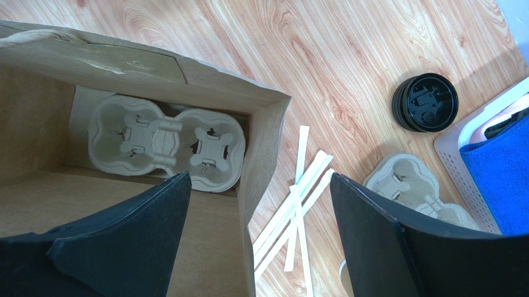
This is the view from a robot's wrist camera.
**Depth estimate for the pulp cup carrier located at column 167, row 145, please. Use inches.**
14.7 inches.

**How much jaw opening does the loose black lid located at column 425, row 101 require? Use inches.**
3.9 inches.

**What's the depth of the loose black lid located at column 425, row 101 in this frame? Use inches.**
16.5 inches.

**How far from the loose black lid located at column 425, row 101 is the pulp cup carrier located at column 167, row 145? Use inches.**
15.8 inches.

